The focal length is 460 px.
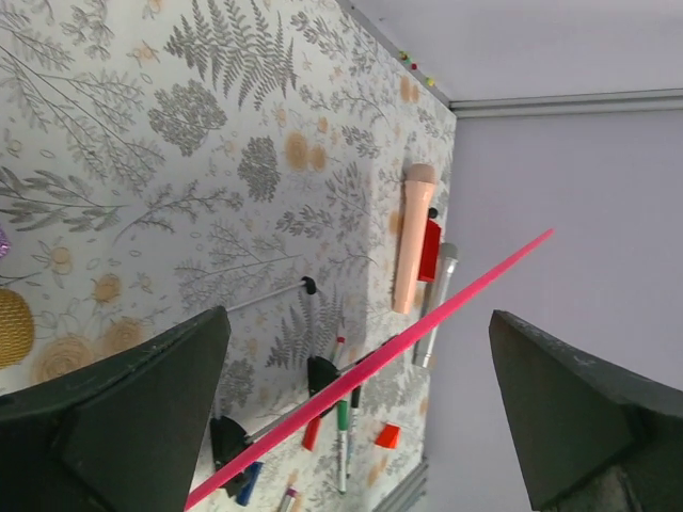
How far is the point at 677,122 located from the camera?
0.738 meters

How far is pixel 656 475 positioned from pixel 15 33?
1.098ft

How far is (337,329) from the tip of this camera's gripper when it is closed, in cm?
44.6

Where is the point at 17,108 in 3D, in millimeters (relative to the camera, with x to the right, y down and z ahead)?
(-180, -82, 263)

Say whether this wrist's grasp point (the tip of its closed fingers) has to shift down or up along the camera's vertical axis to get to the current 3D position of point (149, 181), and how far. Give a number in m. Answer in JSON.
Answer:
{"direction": "up", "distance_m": 0.074}

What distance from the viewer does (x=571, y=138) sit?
82.4cm

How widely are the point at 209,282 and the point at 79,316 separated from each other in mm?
111

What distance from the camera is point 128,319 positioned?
0.335 meters

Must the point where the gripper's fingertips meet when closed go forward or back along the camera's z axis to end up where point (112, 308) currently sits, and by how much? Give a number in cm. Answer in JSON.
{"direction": "forward", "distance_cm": 17.4}

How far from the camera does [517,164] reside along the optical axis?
2.867 ft

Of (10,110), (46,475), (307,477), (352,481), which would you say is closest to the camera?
(46,475)

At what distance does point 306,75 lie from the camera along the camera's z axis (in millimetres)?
484

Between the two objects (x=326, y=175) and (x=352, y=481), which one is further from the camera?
(x=352, y=481)

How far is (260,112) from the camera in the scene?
431mm

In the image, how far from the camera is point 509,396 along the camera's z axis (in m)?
0.125

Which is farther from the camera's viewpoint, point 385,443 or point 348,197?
point 385,443

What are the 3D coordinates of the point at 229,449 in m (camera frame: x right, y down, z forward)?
(-0.098, 0.172, 0.408)

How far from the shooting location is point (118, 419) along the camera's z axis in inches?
3.36

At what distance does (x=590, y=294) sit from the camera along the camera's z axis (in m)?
0.806

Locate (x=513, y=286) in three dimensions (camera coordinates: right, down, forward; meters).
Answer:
(0.335, 0.059, 0.875)

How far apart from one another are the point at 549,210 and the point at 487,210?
0.381ft

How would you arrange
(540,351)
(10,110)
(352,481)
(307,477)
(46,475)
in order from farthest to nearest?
(352,481) > (307,477) > (10,110) > (540,351) > (46,475)

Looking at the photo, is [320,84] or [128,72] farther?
[320,84]

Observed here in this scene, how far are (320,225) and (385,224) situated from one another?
17.0 centimetres

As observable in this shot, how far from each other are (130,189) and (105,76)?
74 millimetres

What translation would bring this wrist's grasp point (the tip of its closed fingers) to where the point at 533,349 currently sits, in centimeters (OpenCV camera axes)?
(4.0, 0.2, -4.3)

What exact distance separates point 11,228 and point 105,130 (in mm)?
85
